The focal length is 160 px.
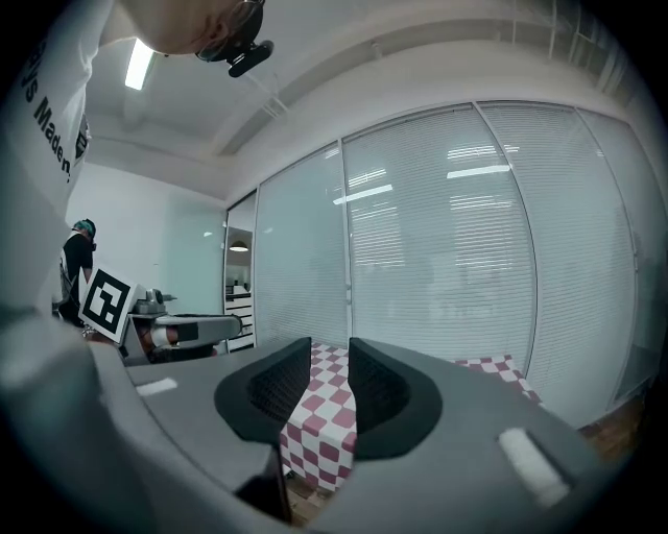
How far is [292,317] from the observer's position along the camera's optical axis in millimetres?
1366

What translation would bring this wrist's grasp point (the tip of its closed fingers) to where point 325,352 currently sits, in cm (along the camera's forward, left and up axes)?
(94.1, 4.5, -57.2)

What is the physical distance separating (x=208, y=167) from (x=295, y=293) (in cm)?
299.0

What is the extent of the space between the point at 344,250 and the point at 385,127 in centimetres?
109.7

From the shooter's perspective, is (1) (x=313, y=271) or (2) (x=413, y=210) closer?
(2) (x=413, y=210)

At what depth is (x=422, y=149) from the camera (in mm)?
881

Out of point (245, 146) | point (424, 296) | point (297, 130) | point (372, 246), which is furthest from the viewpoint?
point (245, 146)

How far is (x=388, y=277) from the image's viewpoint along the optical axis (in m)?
0.959

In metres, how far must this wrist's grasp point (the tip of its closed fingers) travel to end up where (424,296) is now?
0.923

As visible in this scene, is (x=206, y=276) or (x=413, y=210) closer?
(x=413, y=210)

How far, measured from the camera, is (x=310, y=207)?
52.95 inches

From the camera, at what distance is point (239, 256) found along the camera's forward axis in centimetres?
250.4

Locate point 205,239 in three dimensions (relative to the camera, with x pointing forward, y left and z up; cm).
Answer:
(214.4, 206.4, 41.6)

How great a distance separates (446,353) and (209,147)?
4249mm

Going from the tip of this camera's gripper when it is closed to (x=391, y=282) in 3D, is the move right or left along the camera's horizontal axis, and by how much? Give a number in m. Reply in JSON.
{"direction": "right", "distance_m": 0.377}

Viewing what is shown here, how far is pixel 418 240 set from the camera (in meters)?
0.885

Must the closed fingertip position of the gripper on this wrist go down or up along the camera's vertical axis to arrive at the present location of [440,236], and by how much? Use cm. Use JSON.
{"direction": "up", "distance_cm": 22.2}

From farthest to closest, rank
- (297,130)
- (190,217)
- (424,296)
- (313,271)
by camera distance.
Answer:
(190,217), (297,130), (313,271), (424,296)

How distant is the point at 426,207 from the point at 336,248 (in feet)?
2.213

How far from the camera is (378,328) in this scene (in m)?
0.963

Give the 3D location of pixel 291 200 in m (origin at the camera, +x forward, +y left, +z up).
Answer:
(1.491, 0.407, 0.643)

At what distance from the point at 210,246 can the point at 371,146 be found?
104.97 inches

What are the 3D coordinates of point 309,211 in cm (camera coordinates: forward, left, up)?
(134.9, 20.3, 47.6)

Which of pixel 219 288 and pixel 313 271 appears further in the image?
pixel 219 288

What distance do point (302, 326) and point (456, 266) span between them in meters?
1.226

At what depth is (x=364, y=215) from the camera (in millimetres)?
1075

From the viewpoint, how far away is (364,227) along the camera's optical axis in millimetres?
1067
